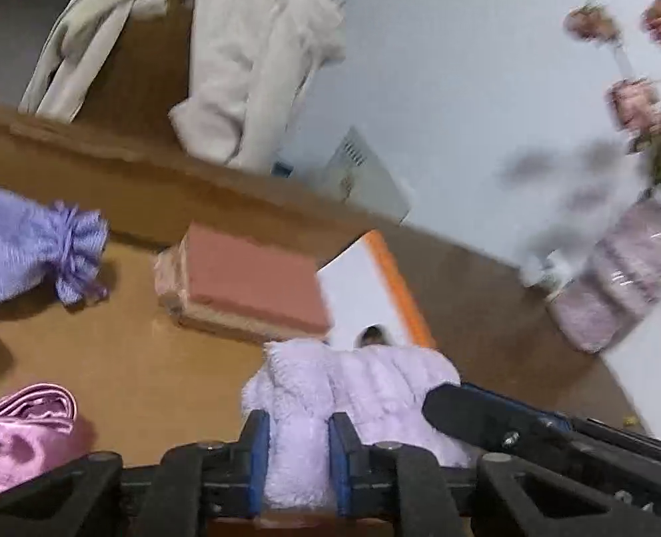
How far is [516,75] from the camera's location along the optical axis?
39.18 inches

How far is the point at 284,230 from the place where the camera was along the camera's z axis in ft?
1.185

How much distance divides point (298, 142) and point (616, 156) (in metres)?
1.207

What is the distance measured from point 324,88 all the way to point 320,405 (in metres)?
1.711

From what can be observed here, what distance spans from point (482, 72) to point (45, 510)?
1.210m

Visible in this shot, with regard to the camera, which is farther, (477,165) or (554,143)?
(477,165)

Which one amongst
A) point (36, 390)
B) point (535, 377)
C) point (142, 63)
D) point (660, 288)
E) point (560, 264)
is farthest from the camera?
point (142, 63)

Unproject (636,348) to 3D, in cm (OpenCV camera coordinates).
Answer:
(49.1, 11.8, 68.1)

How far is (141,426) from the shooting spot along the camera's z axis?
0.233 metres

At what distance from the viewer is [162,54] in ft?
2.772

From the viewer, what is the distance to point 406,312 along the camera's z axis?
1.056 feet

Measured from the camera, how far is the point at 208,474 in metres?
0.094

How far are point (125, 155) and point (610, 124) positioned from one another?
0.837 meters

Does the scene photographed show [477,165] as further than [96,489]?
Yes

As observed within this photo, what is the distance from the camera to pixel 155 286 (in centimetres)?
31.3

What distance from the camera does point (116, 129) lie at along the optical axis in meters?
0.890

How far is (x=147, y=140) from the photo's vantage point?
0.924 meters

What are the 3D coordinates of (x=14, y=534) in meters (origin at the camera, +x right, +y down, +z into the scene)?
(-0.047, 0.039, 0.055)

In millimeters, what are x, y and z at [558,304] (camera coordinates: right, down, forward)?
(350, 51, 704)

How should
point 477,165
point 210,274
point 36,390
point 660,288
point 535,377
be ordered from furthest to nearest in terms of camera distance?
1. point 477,165
2. point 660,288
3. point 535,377
4. point 210,274
5. point 36,390

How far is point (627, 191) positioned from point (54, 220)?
837 millimetres

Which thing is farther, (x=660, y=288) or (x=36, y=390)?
(x=660, y=288)

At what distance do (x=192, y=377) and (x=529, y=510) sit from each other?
23.5 cm
